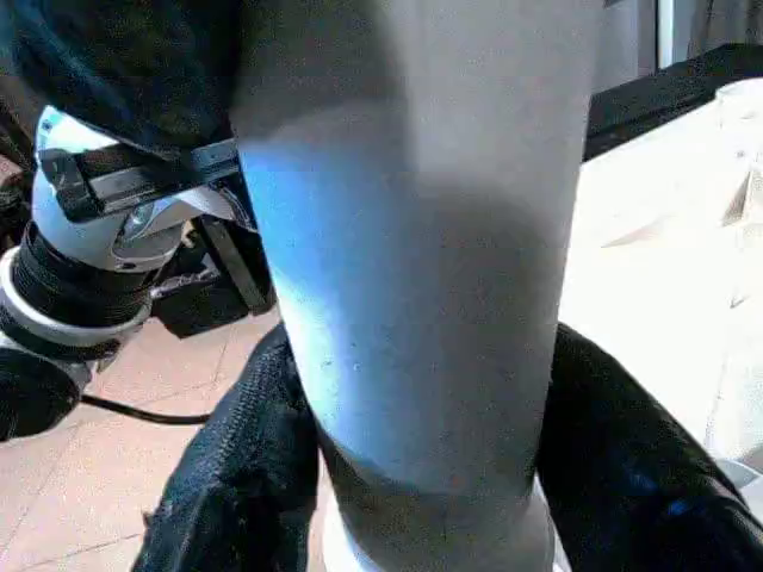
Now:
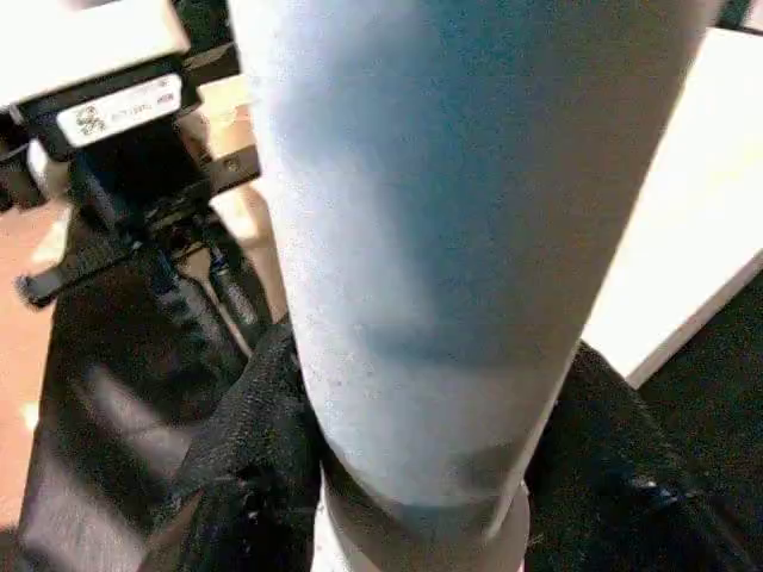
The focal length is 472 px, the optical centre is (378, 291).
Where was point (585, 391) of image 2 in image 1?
on the gripper
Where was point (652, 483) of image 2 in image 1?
on the gripper
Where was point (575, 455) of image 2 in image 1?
on the gripper
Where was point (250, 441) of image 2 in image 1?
on the gripper
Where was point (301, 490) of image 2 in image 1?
on the gripper
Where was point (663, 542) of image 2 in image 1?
on the gripper
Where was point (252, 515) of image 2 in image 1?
on the gripper
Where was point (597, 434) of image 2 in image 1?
on the gripper
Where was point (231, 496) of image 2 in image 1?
on the gripper
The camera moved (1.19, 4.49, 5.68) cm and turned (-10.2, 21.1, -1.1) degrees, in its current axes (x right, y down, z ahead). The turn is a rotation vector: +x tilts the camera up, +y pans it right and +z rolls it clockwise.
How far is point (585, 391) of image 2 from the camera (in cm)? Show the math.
Match in image 1: it moves with the camera, so can't triangulate
Depth ≈ 7.7 cm
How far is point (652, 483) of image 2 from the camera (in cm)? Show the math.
Match in image 1: it moves with the camera, so can't triangulate
Depth ≈ 6.0 cm
